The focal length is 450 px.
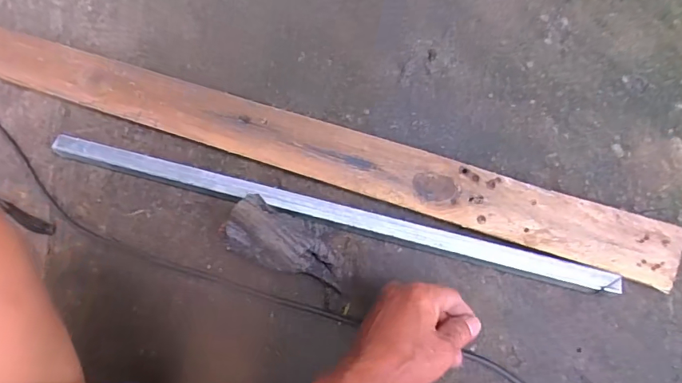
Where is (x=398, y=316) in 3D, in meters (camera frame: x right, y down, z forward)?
(0.045, 0.098, 0.350)

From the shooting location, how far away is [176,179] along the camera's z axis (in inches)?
18.94

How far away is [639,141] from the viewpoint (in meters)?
0.454

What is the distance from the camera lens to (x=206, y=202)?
0.499 meters

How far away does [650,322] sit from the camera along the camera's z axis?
1.428 feet

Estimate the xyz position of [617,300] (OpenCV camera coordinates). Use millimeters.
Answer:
(273, 108, 441)

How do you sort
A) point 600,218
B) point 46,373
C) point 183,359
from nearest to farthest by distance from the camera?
point 46,373 → point 600,218 → point 183,359

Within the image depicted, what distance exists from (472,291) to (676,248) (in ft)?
0.634

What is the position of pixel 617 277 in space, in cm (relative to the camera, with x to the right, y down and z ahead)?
(25.9, 8.0, 41.8)

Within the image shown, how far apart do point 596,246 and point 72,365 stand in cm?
45.0

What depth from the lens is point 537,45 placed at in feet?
1.571

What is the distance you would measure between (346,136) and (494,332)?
25.1cm

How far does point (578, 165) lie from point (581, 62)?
0.110m

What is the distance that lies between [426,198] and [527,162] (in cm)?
11.5

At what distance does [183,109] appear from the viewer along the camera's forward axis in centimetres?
49.5

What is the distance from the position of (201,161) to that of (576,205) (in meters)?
0.396

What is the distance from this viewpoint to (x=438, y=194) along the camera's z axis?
0.454 metres

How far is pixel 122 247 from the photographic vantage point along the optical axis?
1.635ft

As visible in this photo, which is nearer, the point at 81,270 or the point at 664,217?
the point at 664,217

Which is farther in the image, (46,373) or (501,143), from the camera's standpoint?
(501,143)

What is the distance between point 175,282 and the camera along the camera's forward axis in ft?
1.609

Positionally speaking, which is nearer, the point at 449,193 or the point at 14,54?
the point at 449,193

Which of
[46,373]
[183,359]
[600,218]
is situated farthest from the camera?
[183,359]
